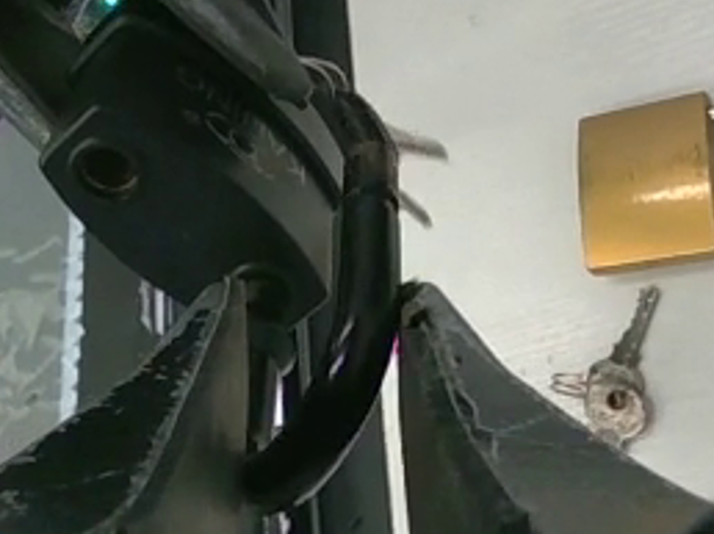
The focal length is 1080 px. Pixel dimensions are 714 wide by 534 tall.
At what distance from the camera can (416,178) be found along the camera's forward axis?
1.417ft

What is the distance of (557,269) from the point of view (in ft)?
1.264

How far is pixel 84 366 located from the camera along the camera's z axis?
0.502m

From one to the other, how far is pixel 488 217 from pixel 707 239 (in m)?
0.089

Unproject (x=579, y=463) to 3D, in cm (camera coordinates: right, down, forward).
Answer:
(1.8, 1.5, 8.8)

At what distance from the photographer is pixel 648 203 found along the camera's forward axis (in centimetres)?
35.4

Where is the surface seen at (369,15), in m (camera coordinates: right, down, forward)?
(0.005, -0.112, 0.471)

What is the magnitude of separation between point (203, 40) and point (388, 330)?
0.071 metres

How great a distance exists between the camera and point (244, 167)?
0.182m

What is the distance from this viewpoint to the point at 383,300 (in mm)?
155

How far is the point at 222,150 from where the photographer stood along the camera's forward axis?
0.592 feet

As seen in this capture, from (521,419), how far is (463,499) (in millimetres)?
19

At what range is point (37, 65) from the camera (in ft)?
0.670

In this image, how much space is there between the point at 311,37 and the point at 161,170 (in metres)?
0.326

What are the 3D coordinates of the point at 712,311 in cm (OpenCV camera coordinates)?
(11.4, 1.4, 34.9)

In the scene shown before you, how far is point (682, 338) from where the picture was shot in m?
0.352

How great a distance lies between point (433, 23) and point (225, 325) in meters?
0.345

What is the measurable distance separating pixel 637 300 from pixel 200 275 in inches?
8.45
